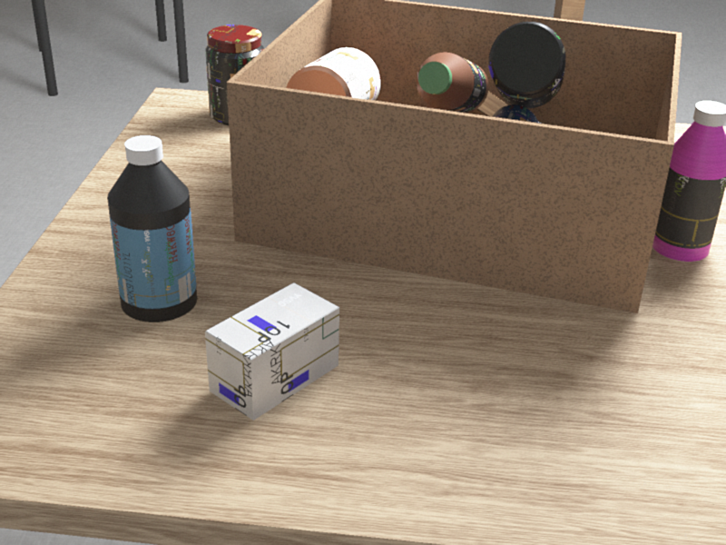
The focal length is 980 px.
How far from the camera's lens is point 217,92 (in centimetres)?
121.2

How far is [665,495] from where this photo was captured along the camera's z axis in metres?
0.711

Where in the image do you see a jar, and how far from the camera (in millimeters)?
[527, 64], 934 millimeters

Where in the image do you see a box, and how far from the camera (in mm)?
[272,350], 751 mm

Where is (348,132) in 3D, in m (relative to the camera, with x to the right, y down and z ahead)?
(-0.013, -0.128, 0.897)

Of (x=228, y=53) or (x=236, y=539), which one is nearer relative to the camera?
(x=236, y=539)

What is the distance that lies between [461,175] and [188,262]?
0.256m

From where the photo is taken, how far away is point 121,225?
2.721 feet

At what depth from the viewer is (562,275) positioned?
91.0 centimetres

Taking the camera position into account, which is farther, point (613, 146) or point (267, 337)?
point (613, 146)

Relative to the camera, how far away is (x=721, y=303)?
0.925 metres

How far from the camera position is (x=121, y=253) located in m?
0.847

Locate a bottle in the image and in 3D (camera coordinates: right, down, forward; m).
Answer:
[452,83], at (0.085, -0.180, 0.938)

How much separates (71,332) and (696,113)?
60.9 cm

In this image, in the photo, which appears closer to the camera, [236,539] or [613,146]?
[236,539]

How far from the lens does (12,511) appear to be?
2.281 ft

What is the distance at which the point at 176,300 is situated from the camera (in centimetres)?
87.2

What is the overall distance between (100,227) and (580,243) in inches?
19.05

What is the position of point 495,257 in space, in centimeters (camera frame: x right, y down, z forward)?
(12.4, -1.4, 92.0)

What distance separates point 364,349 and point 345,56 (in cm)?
35.5
